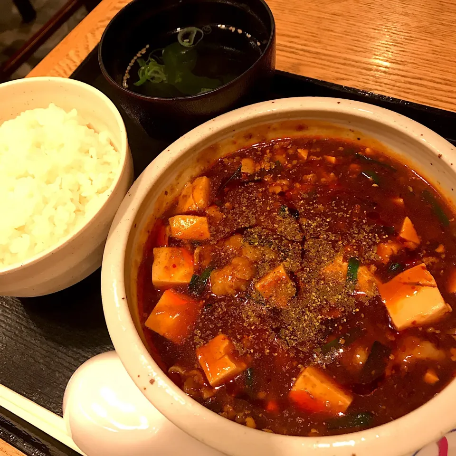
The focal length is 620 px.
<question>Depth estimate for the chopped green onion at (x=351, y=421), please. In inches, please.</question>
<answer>~11.2 in</answer>
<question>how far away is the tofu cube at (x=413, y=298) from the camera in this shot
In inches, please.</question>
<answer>~11.9 in</answer>
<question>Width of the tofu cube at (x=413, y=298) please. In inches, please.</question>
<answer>~1.3 in</answer>
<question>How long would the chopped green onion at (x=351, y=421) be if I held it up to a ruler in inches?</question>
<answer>~0.8 in</answer>
